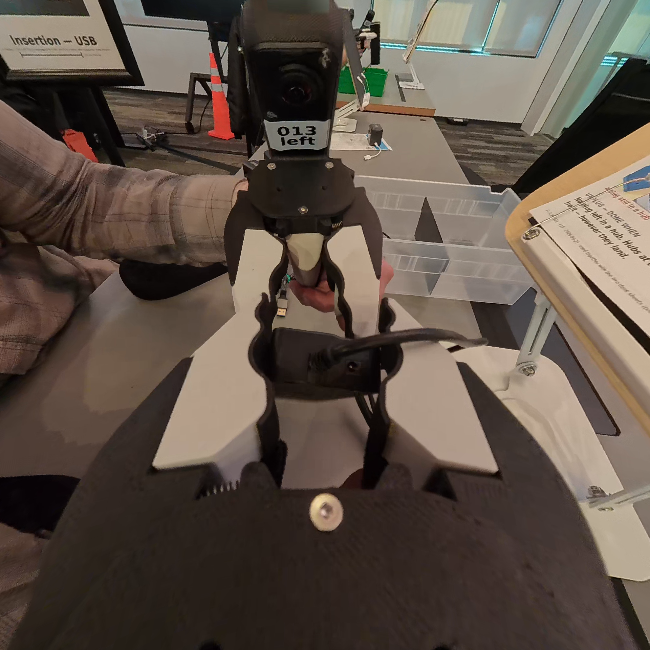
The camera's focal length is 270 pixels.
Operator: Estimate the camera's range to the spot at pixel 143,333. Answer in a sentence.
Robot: The range from the camera to the spot at pixel 143,333 is 14.2 in.
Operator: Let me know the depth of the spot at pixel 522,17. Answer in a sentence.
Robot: Along the camera's viewing axis, the spot at pixel 522,17 is 133.9 in out.
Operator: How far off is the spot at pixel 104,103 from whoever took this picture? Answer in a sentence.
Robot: From the viewpoint of this photo, the spot at pixel 104,103 is 98.6 in away.
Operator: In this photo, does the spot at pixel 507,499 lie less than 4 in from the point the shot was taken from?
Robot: yes
